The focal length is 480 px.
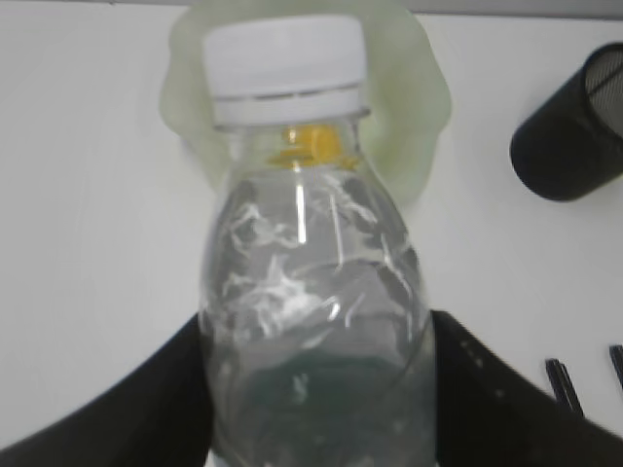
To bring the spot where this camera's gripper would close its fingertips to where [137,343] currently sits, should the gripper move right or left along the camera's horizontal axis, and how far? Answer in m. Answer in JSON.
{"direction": "left", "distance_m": 0.123}

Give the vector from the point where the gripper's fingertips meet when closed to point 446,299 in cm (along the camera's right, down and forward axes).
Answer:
(10.1, 2.8, 25.1)

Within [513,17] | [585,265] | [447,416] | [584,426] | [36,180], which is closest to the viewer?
[584,426]

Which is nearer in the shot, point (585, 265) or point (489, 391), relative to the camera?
point (489, 391)

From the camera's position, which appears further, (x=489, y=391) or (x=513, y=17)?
(x=513, y=17)

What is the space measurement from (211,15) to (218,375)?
0.318 meters

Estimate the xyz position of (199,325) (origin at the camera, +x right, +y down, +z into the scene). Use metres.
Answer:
(-0.025, 0.024, 0.106)

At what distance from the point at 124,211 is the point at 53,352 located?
0.107m

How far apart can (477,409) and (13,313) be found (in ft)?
1.121

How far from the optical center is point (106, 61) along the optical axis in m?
0.397

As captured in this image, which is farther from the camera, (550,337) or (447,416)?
(550,337)

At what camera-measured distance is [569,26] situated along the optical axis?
1.533 ft

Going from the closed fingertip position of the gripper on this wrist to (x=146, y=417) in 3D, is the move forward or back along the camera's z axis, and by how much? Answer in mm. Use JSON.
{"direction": "back", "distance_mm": 47}

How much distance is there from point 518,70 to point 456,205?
152 millimetres

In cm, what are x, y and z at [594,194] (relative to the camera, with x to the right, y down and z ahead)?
(24.2, -1.9, 41.5)

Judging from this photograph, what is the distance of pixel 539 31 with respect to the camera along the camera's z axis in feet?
1.510

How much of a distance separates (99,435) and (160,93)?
0.363 meters

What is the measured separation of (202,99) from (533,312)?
0.988ft

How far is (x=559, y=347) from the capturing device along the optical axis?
370 mm

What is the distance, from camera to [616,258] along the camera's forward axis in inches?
15.71

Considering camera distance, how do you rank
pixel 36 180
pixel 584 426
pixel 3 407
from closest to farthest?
pixel 584 426, pixel 3 407, pixel 36 180

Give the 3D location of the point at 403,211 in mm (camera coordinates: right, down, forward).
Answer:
(75, -4, 389)

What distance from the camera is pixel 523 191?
40.7 cm

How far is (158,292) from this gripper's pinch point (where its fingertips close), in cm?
25.4

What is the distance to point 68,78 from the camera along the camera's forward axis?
15.30 inches

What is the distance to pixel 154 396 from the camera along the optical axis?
79 millimetres

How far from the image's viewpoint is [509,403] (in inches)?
3.05
